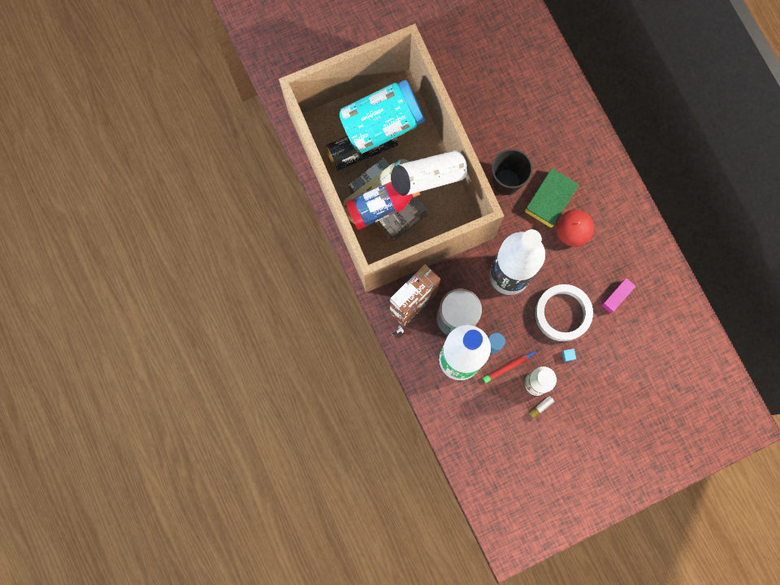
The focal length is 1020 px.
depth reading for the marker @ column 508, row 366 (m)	1.85
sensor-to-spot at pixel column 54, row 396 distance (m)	2.68
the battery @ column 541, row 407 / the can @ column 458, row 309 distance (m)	0.24
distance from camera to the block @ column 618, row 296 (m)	1.86
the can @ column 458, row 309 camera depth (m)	1.77
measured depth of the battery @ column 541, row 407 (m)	1.84
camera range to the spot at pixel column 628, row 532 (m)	2.62
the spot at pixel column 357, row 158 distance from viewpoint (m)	1.89
